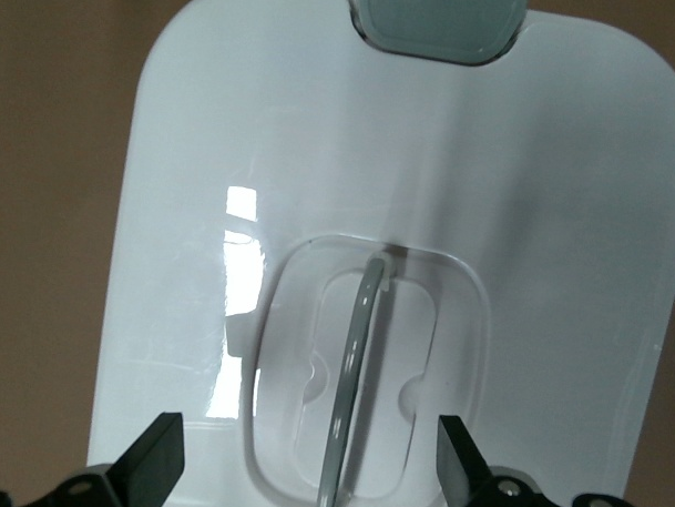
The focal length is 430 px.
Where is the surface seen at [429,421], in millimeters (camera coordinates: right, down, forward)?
(43, 78, 199)

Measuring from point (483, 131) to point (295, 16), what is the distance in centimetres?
9.5

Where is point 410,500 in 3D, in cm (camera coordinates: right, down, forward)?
(3.5, 12.0, 20.4)

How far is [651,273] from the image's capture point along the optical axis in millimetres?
185

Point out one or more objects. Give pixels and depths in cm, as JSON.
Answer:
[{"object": "thin grey handle bar", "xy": [356, 357], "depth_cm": 19.6}]

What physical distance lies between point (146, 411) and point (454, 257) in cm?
16.7

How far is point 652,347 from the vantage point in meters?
0.189

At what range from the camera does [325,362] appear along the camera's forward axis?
0.200m

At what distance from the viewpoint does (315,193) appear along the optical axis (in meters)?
0.193

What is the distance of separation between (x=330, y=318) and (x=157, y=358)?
8.8 centimetres

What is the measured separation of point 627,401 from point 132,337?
0.769 feet

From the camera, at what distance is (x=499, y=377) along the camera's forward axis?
195 millimetres

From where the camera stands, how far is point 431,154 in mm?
187

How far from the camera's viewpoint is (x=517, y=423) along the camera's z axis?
0.643 feet

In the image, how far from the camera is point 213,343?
0.204 meters
